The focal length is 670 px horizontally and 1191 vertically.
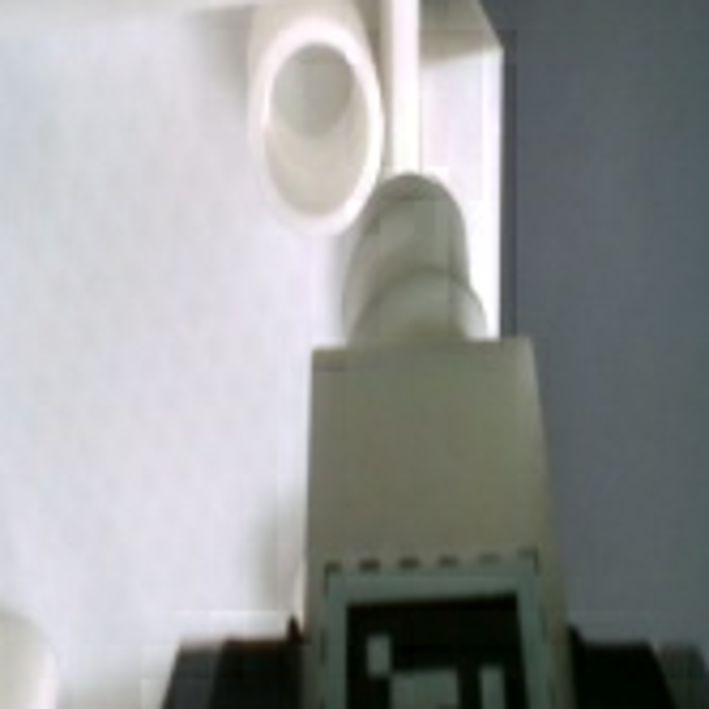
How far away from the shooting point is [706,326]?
235 millimetres

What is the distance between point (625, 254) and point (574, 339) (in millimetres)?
23

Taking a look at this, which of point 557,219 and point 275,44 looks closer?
point 275,44

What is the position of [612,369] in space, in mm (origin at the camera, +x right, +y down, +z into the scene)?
(92, 3, 235)

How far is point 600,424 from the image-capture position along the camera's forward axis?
24.3cm

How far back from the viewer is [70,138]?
185mm

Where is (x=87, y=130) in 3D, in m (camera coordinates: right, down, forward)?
(-0.072, -0.034, 0.185)

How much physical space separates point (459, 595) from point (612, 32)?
0.507 feet

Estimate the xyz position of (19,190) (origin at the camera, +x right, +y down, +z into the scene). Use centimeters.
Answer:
(-9.1, -2.5, 18.8)

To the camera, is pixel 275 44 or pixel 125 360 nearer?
pixel 275 44

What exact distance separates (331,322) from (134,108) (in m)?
0.067

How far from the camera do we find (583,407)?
0.239 metres

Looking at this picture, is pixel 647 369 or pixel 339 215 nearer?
pixel 339 215

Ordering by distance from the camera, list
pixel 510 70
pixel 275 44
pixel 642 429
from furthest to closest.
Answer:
pixel 642 429
pixel 510 70
pixel 275 44

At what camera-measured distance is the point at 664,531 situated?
0.263 metres

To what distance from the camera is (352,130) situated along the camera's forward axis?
174 millimetres

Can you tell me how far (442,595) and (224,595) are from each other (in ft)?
0.593

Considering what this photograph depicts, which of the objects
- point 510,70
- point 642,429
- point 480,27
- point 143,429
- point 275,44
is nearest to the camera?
point 275,44

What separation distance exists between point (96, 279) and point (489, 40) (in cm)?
11.7

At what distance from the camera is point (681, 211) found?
21.8cm

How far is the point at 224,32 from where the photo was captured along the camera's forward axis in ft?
0.593

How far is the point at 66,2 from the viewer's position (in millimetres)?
146

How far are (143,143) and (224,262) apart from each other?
0.030 metres
